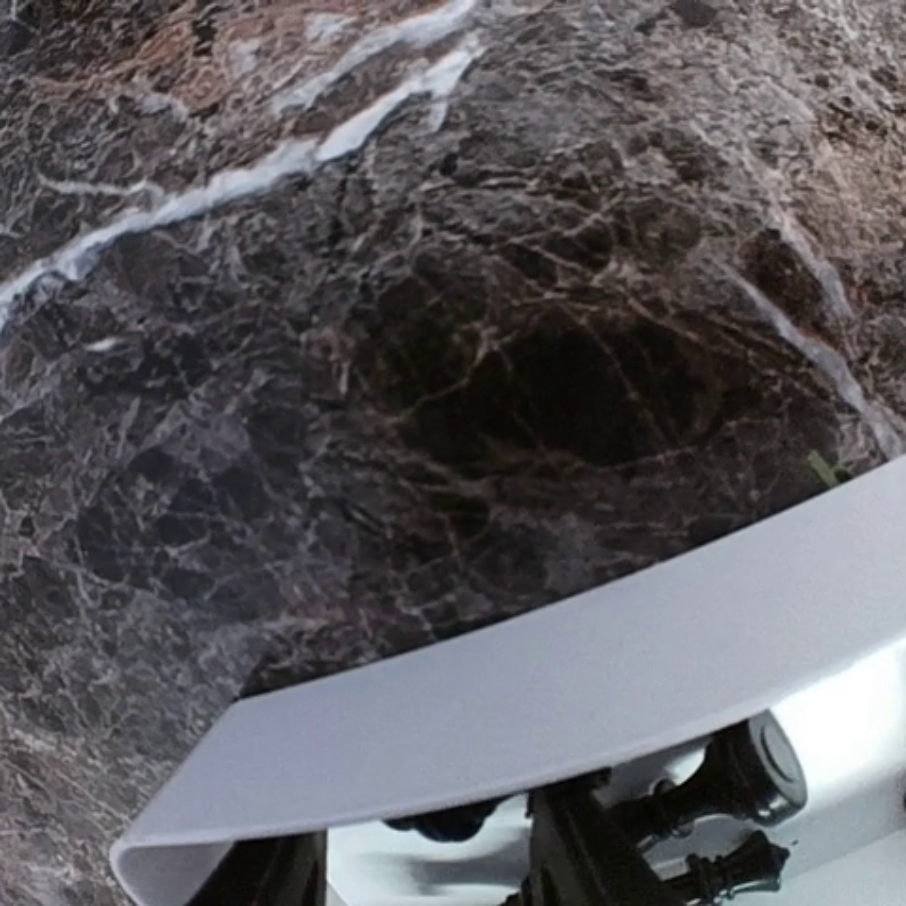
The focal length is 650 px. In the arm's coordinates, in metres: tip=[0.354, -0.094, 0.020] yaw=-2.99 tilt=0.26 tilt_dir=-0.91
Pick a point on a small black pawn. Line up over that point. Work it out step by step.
Small black pawn: at (752, 869)
Where the gripper would land: (430, 798)
Error right in the picture ≈ 0.058 m
Error up in the picture ≈ -0.020 m
Picture right, in the arm's axes = (cos(yaw), sin(yaw)) = (cos(-2.99), sin(-2.99)) = (-0.989, -0.151)
Picture up, in the arm's axes = (-sin(yaw), cos(yaw)) = (0.151, -0.989)
Move = error right × picture right + error up × picture up = 0.058 × (-0.989, -0.151) + (-0.020) × (0.151, -0.989) = (-0.060, 0.011) m
Goal = tip + move = (0.354, -0.094) + (-0.060, 0.011) = (0.294, -0.083) m
Distance to move = √((-0.060)² + 0.011²) = 0.061 m
Already lined up (within 0.02 m)? 0.061 ≥ 0.02, so no
